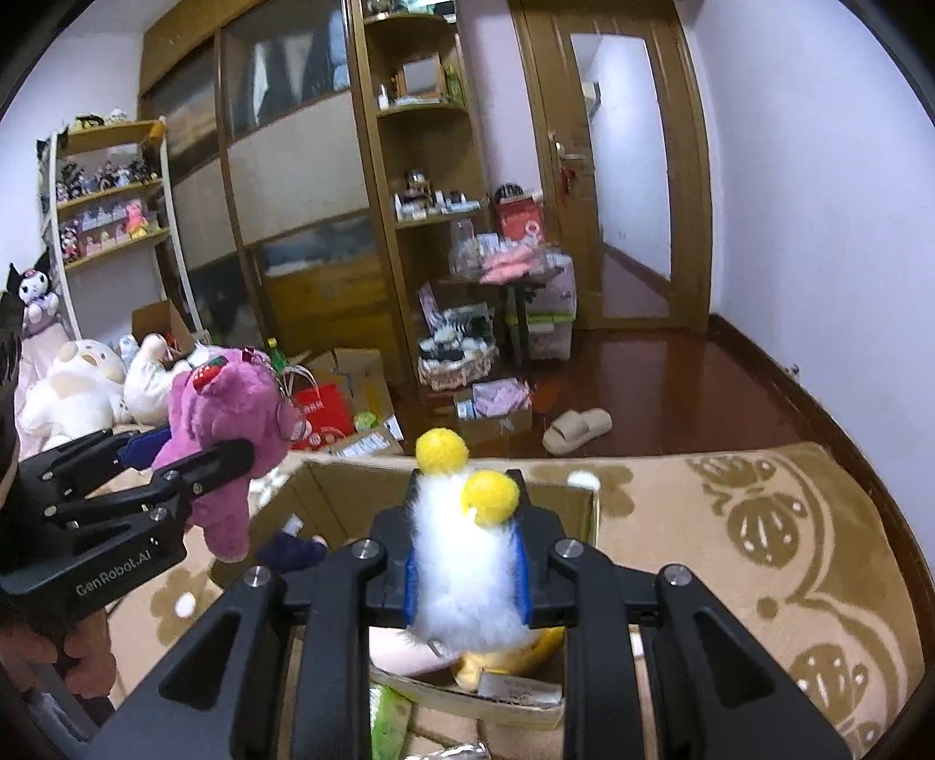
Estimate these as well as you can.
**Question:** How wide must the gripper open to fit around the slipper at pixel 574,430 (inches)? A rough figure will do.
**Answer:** About 5 in across.

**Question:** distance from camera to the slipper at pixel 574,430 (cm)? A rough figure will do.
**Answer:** Approximately 104 cm.

